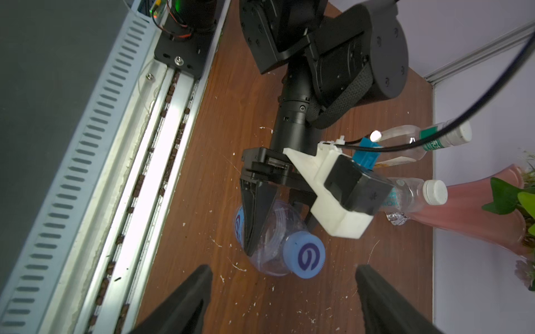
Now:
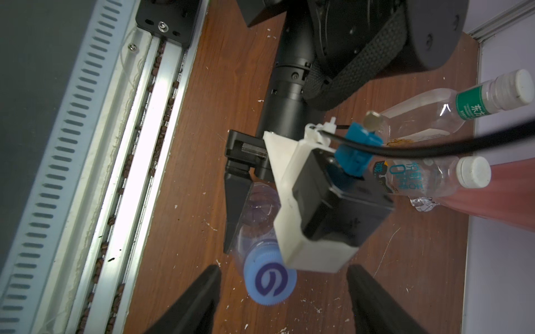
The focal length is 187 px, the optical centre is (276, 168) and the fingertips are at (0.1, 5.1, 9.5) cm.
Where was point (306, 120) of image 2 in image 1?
[310, 138]
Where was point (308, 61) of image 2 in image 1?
[307, 96]
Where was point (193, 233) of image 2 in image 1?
[199, 250]
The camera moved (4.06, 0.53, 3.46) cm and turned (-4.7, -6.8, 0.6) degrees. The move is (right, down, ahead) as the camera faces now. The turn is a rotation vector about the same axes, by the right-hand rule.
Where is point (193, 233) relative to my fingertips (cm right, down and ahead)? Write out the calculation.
Match in image 1: (199, 250)
Lens distortion: small
Without the rotation = (199, 250) rotated by (4.7, 6.8, -0.6) degrees = (227, 230)
Disparity in x = 227 - 193 = 34 px
Pixels from centre = 227 - 276 = -49 px
Depth = (focal length * move right - pixels from centre * move ahead) / disparity = (187 * 4.06 - (-49) * 3.46) / 34 = (759.22 - (-169.54)) / 34 = 928.76 / 34 = 27.3 cm
Right of the camera: about -12.1 cm
Down from the camera: about 8.9 cm
Offset = (right, down, depth) - fingertips = (-12.1, 8.9, 27.3) - (0.1, 5.1, 9.5) = (-12.2, 3.8, 17.8) cm
Between the fingers? no
